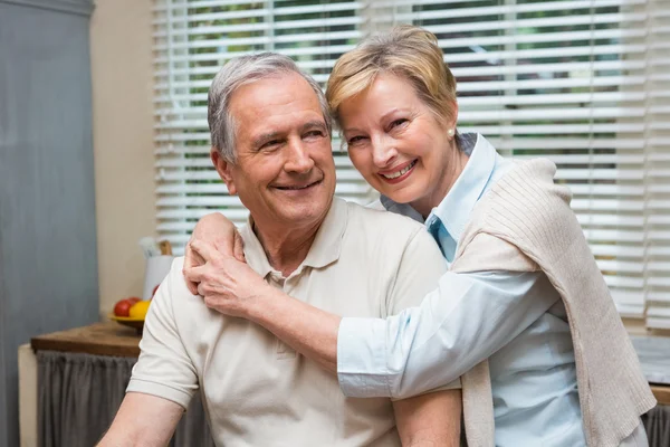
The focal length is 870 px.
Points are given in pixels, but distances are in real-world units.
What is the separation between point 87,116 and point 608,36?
82.5 inches

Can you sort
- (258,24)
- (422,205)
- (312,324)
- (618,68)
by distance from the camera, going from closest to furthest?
(312,324)
(422,205)
(618,68)
(258,24)

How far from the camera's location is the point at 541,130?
3035 millimetres

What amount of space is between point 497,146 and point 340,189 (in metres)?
0.63

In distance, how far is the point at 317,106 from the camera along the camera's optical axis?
5.51 feet

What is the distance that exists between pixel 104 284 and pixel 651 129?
2273mm

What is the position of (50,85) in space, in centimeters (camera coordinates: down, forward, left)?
(-55, 344, 112)

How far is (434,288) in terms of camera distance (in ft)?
5.44

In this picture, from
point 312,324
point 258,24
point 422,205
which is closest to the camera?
point 312,324

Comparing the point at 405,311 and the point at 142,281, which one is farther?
the point at 142,281

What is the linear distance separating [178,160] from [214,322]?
2.00 metres

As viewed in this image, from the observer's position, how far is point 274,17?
3.44 metres

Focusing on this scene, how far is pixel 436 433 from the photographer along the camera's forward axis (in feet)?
5.05

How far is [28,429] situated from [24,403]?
0.10 meters

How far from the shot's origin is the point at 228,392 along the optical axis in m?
1.71

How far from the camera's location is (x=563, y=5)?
2.98 metres

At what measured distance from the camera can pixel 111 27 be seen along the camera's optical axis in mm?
3658

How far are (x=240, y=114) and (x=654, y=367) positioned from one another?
1467 millimetres

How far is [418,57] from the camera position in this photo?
5.78 feet

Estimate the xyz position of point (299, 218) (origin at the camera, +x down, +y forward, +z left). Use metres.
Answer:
(-0.01, 1.67, 0.07)

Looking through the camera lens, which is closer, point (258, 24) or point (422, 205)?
point (422, 205)

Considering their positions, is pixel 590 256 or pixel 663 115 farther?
pixel 663 115

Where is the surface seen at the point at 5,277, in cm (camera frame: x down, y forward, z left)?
(20, 321, 122)
